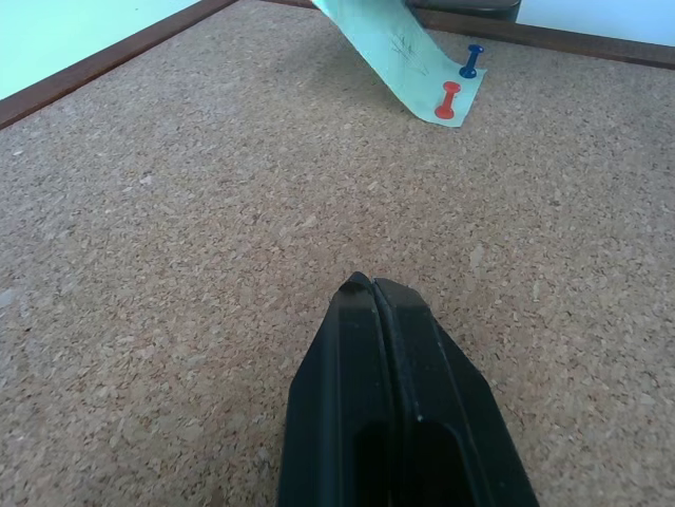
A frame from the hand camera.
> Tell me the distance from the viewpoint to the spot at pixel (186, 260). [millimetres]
117
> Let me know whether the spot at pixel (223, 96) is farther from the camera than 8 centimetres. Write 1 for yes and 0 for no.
1
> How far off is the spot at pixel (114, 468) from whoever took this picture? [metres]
0.083
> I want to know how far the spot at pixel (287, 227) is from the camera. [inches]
4.9
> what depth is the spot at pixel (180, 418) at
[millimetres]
89
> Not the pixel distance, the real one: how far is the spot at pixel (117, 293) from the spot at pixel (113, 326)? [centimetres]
1.1
